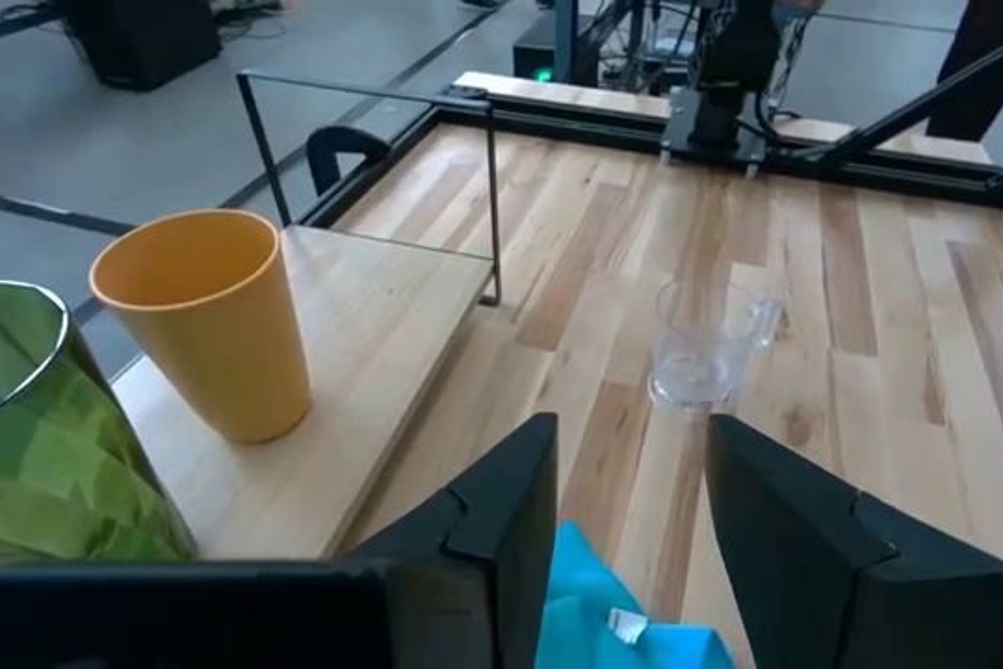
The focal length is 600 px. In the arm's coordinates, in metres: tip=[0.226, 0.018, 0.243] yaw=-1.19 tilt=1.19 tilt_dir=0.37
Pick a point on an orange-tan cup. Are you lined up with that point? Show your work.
Orange-tan cup: pixel (188, 277)
Going straight down, the gripper lands: below the image
Error right in the image ≈ -0.232 m
Error up in the image ≈ 0.204 m
Image right, in the arm's axes = (cos(yaw), sin(yaw)) = (cos(-1.19), sin(-1.19)) = (0.372, -0.928)
Image up, in the arm's axes = (-sin(yaw), cos(yaw)) = (0.928, 0.372)
Move = error right * image right + error up * image up = -0.232 * (0.372, -0.928) + 0.204 * (0.928, 0.372) = (0.103, 0.291) m
Goal = tip + move = (0.226, 0.018) + (0.103, 0.291) = (0.329, 0.309) m
Distance to move = sqrt(0.103^2 + 0.291^2) = 0.309 m
Lined up (within 0.02 m)? 0.309 >= 0.02, so no
